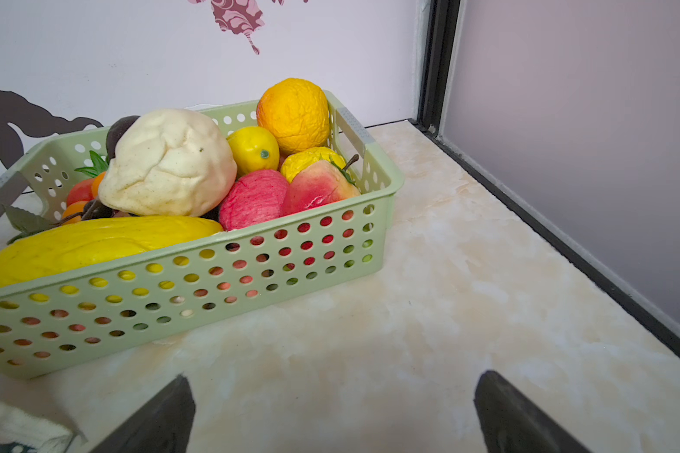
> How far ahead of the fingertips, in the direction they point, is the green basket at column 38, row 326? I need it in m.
0.07 m from the fingertips.
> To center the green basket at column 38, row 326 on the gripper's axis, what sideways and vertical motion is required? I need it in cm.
It's 17 cm left and 4 cm down.
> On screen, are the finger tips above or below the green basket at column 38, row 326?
The finger tips appear below the green basket at column 38, row 326 in the picture.
